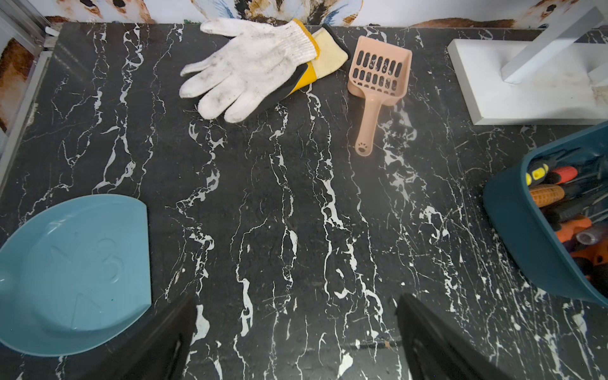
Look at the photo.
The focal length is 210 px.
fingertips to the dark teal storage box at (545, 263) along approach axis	4.1 inches
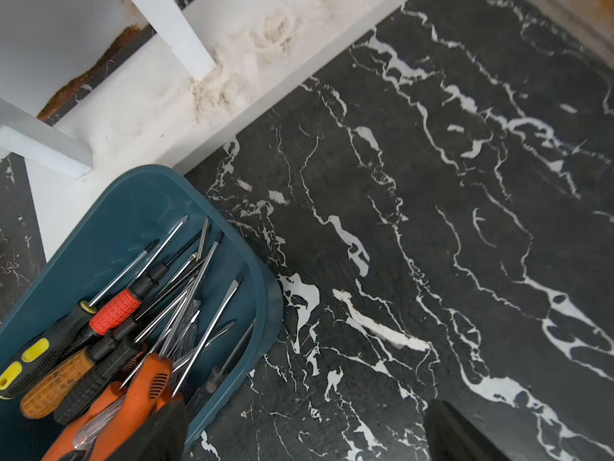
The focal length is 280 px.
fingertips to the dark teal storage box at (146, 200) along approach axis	6.3 inches
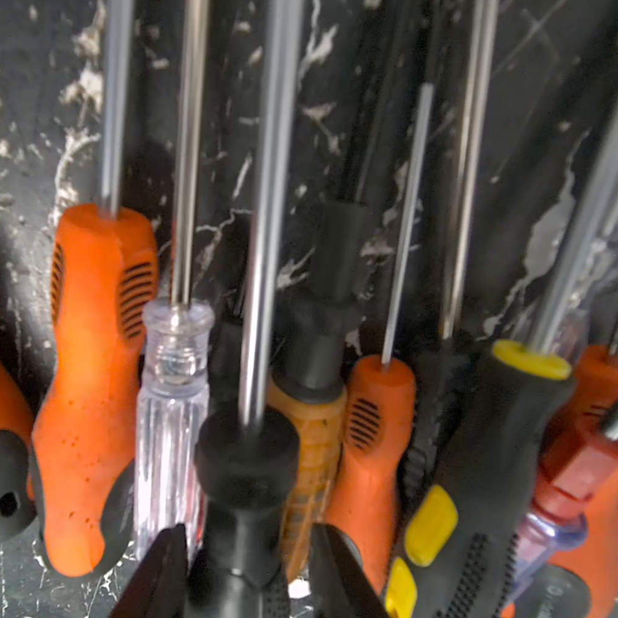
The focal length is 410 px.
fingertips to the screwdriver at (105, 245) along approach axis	0.5 inches
